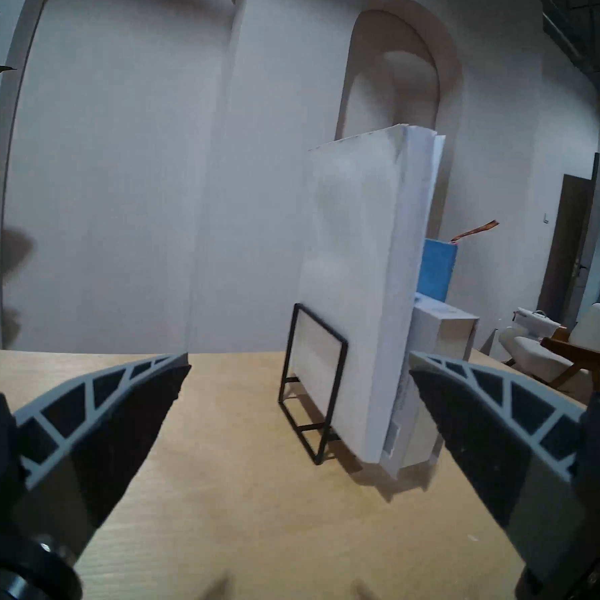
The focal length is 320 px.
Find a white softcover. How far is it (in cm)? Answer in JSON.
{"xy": [370, 183], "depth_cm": 26.7}
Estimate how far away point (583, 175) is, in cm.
304.9
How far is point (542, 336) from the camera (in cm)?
215.9
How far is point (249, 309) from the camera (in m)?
1.427
